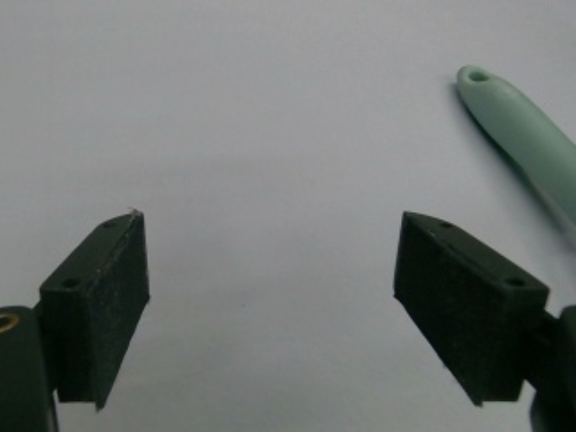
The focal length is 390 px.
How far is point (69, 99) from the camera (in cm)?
20.8
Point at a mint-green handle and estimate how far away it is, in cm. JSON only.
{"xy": [539, 153], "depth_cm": 18.9}
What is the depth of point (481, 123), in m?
0.220
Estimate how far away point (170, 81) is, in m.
0.227
